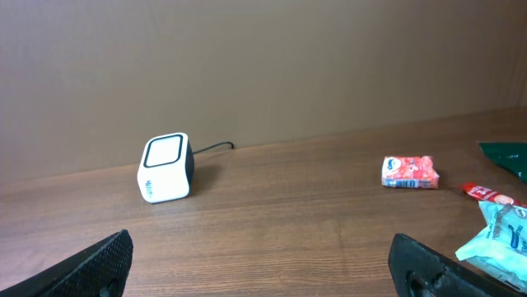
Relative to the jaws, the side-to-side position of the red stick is 12 inches right.
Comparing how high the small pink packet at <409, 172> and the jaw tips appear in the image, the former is higher.
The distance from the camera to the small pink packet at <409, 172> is 15 inches.
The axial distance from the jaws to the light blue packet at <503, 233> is 5 inches.
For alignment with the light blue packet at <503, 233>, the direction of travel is right.
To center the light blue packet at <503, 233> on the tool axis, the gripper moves 9 inches right and 4 inches down.
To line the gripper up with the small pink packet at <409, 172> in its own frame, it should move 9 inches right and 5 inches down.
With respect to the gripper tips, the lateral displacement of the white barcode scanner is 7 inches left.
